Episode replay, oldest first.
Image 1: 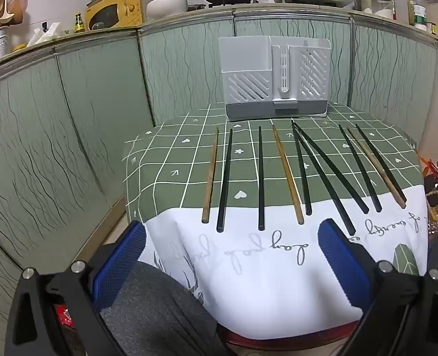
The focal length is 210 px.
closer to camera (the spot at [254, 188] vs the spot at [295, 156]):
spot at [254, 188]
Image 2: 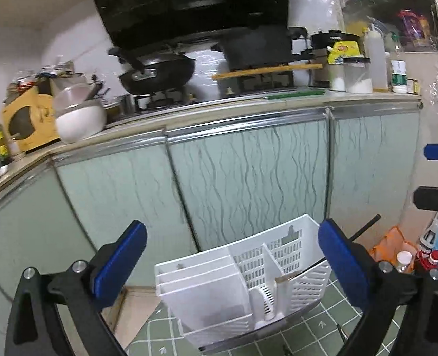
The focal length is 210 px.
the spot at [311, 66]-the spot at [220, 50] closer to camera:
spot at [311, 66]
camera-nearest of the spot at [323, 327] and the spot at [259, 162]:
spot at [323, 327]
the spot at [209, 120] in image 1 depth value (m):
0.46
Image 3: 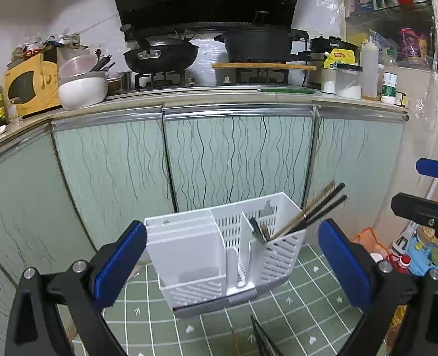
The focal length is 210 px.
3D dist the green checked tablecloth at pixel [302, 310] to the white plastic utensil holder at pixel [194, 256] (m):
0.24
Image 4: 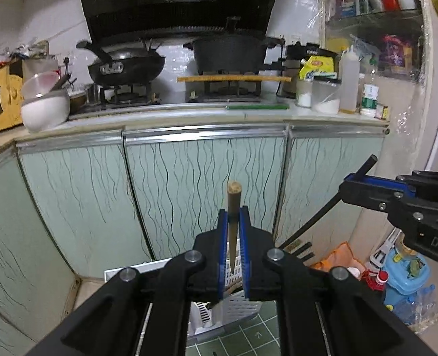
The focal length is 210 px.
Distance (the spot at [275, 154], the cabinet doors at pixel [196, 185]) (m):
0.24
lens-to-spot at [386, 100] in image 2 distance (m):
0.46
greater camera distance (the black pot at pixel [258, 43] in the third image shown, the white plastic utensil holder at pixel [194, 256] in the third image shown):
black pot
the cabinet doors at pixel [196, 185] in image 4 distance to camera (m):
0.60
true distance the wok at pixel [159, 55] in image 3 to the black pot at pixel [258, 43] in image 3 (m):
0.37
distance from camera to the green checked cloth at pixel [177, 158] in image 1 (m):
0.34
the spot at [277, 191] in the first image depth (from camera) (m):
0.26
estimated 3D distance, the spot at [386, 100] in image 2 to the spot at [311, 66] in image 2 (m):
0.28
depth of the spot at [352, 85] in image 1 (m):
0.62
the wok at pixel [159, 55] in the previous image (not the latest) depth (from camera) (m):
0.63
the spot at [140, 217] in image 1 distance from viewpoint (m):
0.31
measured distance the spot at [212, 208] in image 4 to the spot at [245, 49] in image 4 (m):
0.55
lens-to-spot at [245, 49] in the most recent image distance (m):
0.62
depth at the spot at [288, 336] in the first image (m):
0.13
